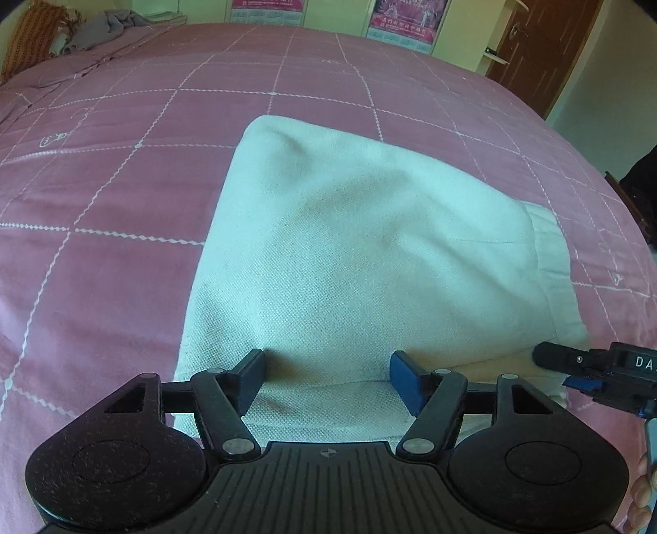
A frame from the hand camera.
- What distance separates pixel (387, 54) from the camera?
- Its depth is about 659 millimeters.
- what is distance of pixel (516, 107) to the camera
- The camera is 658 millimeters from pixel (516, 107).
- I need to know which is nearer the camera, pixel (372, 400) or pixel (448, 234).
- Pixel (372, 400).
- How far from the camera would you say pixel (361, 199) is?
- About 189 millimeters from the camera.
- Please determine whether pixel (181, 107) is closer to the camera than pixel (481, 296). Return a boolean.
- False
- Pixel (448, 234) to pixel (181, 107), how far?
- Best guess: 318 millimeters.
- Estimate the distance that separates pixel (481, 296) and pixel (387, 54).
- Estimated: 809 millimeters.
